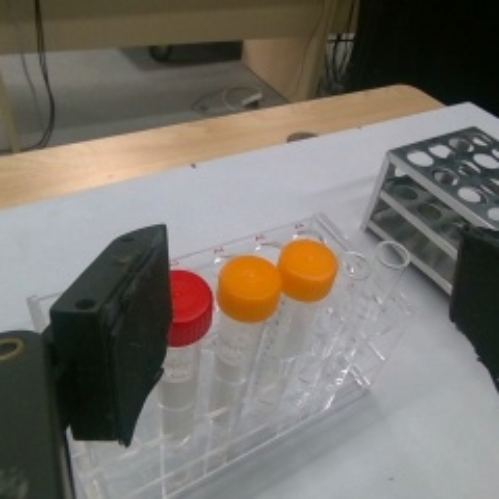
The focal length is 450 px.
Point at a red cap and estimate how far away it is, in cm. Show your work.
Position in the image: (190, 292)
Endpoints: (190, 344), (192, 274)
Span in the image = sqrt((192 - 190)^2 + (344 - 274)^2) = 70 px
Actual span: about 2.1 cm
Depth = focal length * actual span / span in the image = 450 * 2.1 / 70 = 13.5 cm
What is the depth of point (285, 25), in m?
1.691
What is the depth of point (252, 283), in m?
0.145
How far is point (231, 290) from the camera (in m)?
0.143
